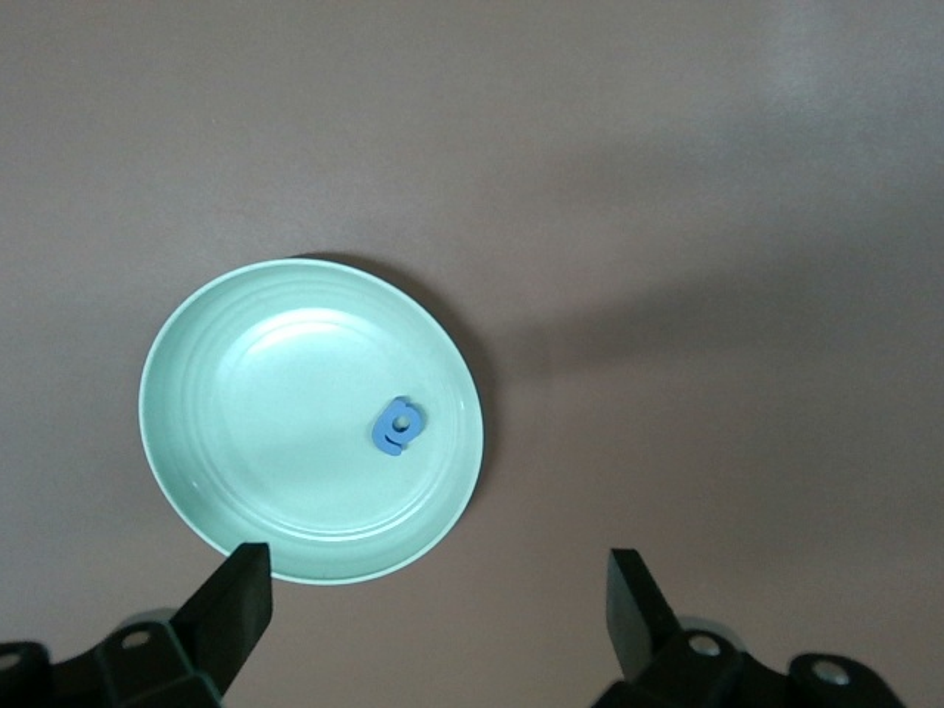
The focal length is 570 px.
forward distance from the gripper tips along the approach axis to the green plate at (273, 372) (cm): 18.3
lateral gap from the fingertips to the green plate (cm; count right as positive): -11.2
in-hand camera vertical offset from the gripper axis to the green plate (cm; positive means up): 3.9
